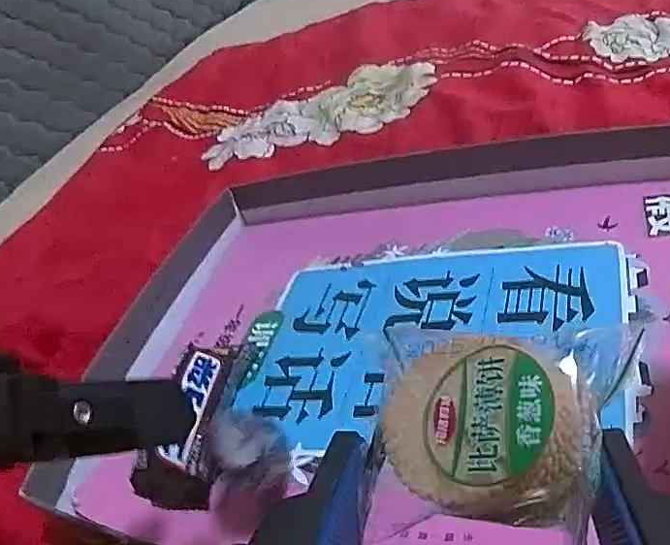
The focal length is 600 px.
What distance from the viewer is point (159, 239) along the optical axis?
404mm

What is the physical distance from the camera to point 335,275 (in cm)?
30.4

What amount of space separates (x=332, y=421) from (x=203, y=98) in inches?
19.41

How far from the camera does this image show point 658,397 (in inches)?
6.95

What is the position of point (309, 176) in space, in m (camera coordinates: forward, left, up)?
(0.347, 0.016, 0.056)

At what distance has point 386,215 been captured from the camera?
0.330 m

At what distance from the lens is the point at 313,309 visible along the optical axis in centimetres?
29.0

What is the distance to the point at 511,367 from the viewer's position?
10.2 centimetres

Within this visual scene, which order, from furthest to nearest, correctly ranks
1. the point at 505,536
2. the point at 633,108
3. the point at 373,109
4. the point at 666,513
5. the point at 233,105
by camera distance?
the point at 233,105, the point at 373,109, the point at 633,108, the point at 505,536, the point at 666,513

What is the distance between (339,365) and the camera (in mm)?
250

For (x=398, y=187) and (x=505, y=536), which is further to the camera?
(x=398, y=187)

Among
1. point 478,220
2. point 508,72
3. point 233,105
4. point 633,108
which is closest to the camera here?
point 478,220

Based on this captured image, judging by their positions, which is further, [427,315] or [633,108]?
[633,108]

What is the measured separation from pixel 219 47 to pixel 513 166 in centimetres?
66.2

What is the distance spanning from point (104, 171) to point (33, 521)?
0.392 m

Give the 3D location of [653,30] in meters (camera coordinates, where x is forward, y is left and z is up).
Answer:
(0.399, -0.244, 0.200)

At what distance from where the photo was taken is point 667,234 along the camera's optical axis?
234mm

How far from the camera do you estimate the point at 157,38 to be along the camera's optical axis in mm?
956

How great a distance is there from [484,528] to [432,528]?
0.055ft

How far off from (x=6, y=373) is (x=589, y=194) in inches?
10.52

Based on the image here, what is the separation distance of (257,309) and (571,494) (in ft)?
0.747

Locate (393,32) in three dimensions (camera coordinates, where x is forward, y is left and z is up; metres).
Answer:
(0.566, -0.050, 0.242)
